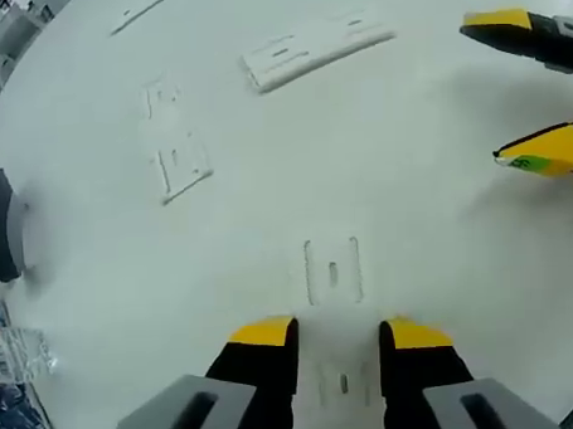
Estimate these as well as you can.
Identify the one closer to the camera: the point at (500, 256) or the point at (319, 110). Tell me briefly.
The nearer one is the point at (500, 256).
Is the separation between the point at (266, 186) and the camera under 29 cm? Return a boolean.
true
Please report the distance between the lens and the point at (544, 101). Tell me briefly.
Close to 11.9 cm.
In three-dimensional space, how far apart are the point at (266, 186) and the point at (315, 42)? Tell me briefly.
Around 11.2 cm.
